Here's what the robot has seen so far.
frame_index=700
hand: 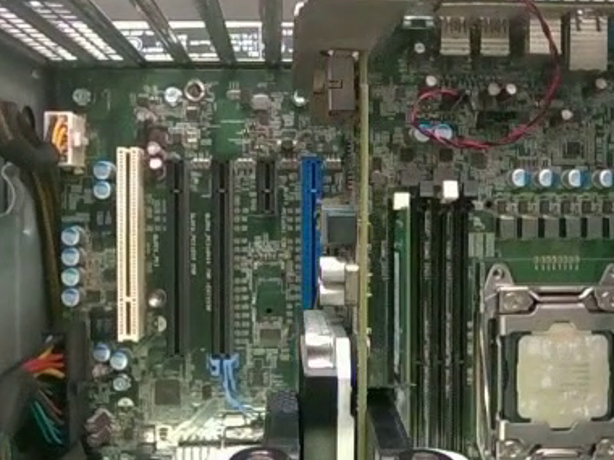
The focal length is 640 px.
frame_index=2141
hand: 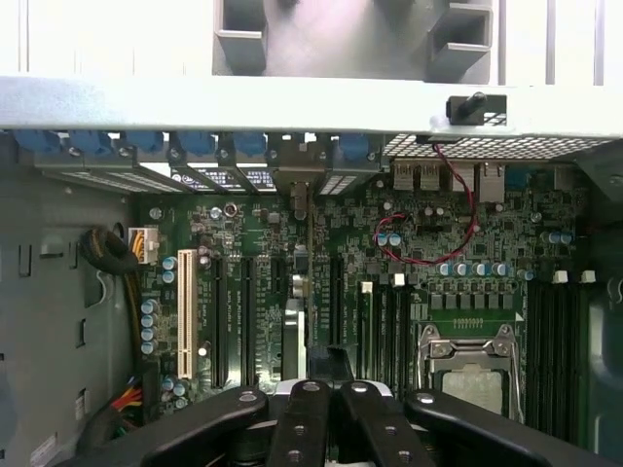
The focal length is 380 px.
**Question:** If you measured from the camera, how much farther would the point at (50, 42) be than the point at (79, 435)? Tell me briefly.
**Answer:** Something like 7.6 centimeters.

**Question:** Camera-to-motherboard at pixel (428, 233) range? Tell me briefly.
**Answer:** 27.2 centimeters from the camera.

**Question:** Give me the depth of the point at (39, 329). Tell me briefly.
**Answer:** 17.2 centimeters.

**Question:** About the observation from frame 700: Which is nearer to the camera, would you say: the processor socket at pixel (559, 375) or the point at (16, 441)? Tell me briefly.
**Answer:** The point at (16, 441).

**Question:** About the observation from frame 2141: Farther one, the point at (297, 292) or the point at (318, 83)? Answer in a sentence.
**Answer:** The point at (297, 292), it's more distant.

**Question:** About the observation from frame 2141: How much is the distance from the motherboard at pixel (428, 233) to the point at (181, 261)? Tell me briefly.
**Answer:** Looks like 17.1 centimeters.

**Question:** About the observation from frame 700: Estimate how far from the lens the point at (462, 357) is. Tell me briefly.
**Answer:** Close to 29.7 centimeters.

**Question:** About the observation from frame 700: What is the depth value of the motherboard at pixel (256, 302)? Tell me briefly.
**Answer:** Depth: 29.5 centimeters.

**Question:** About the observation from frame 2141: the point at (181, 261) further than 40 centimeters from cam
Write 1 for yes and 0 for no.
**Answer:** 0

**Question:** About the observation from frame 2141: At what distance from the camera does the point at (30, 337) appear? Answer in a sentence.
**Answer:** It's about 16.7 centimeters away.

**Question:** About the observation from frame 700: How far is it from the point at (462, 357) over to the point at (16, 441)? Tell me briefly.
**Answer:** roughly 19.1 centimeters

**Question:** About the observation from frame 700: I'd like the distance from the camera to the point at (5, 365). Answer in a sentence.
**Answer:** The depth is 25.2 centimeters.

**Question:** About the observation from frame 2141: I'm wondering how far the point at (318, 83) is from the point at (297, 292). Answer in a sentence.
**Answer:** They're about 12.2 centimeters apart.

